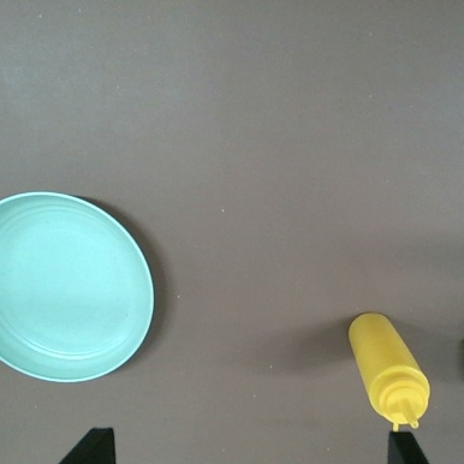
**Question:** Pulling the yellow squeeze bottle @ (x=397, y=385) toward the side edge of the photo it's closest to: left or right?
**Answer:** Right.

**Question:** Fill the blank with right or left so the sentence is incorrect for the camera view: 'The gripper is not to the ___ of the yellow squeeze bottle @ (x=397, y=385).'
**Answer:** Left.

